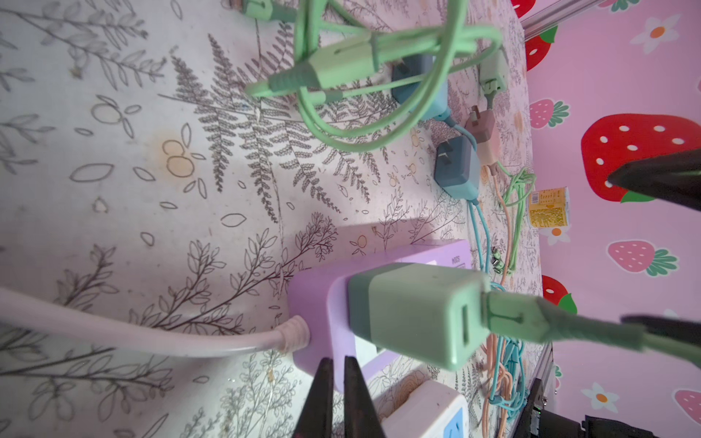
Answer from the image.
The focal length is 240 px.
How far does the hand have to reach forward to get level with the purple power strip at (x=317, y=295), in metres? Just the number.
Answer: 0.020
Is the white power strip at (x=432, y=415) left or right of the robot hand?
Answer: right
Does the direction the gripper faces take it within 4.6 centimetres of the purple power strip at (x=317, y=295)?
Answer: Yep
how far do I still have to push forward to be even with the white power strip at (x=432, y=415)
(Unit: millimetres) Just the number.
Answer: 34
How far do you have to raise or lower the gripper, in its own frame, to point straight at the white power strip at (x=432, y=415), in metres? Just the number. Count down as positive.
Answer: 0.094
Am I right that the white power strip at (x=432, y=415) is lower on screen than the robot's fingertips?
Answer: Yep
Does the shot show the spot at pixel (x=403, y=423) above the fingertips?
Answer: Nope
